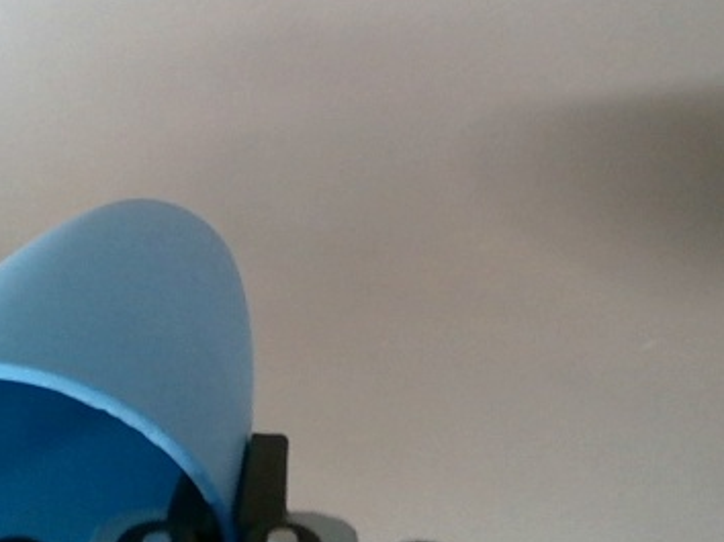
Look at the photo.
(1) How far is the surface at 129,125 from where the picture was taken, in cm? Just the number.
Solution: 50.7
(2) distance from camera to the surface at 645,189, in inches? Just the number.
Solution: 13.6
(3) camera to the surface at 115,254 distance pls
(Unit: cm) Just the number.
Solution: 15.4
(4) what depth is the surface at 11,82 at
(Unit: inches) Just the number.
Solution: 21.9
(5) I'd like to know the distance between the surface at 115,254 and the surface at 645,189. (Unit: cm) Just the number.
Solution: 25.7
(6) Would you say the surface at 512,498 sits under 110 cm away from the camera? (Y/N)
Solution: Y
